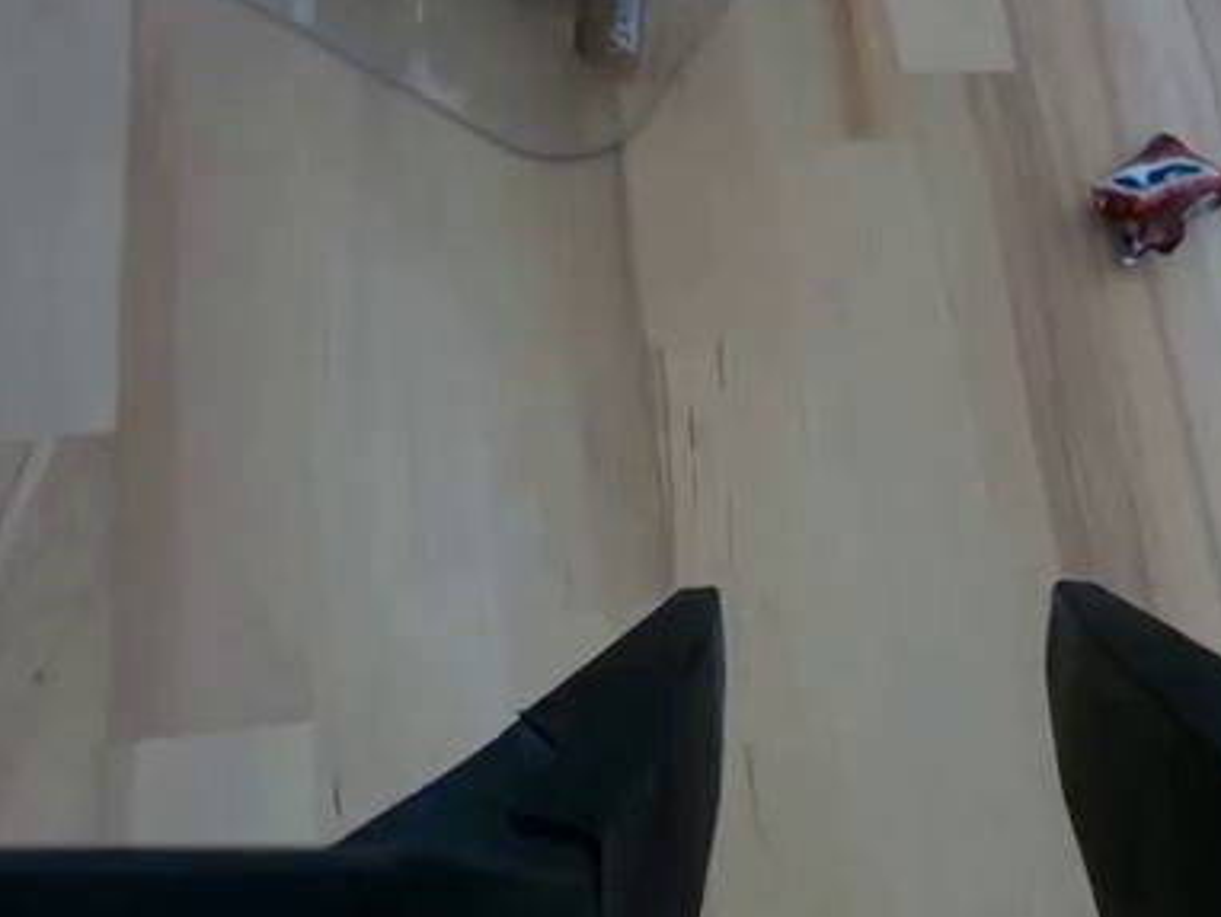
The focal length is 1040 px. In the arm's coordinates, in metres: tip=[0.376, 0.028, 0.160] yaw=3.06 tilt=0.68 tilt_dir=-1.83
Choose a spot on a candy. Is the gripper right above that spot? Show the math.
Candy: at (1171, 186)
Going straight down, the gripper lands at: (715, 723)
Gap right in the picture ≈ 0.136 m
Gap up in the picture ≈ 0.160 m
Picture right, in the arm's axes = (cos(yaw), sin(yaw)) = (cos(3.06), sin(3.06)) = (-0.997, 0.082)
Picture up, in the arm's axes = (-sin(yaw), cos(yaw)) = (-0.082, -0.997)
Move = gap right × picture right + gap up × picture up = 0.136 × (-0.997, 0.082) + 0.160 × (-0.082, -0.997) = (-0.149, -0.148) m
New position = tip + move = (0.376, 0.028) + (-0.149, -0.148) = (0.227, -0.120) m
Length of the move = √((-0.149)² + (-0.148)²) = 0.210 m
Lined up (within 0.02 m)? 0.210 ≥ 0.02, so no
